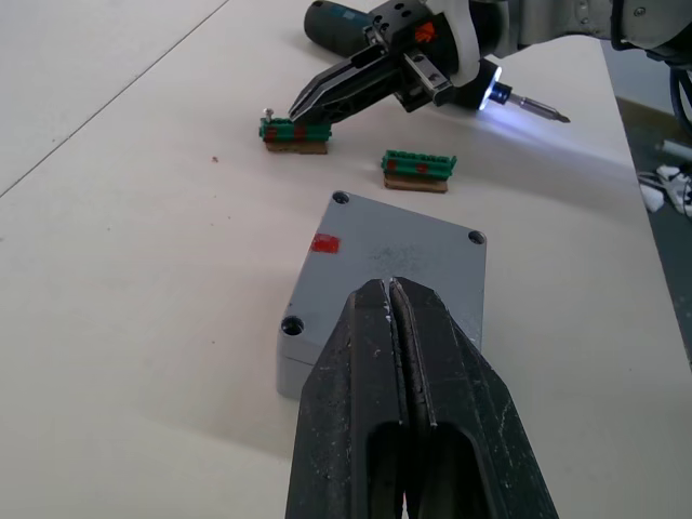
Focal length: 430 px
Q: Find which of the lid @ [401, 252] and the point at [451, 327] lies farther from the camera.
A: Looks like the lid @ [401, 252].
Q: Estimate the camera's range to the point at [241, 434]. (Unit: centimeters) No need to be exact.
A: That's 15 centimeters.
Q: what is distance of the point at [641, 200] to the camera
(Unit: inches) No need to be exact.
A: It's roughly 11 inches from the lens.
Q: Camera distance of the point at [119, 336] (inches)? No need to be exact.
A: Somewhere near 7 inches.
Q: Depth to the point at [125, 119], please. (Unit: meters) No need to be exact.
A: 0.25 meters.
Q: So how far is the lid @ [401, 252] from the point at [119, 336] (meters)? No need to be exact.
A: Best guess: 0.12 meters.
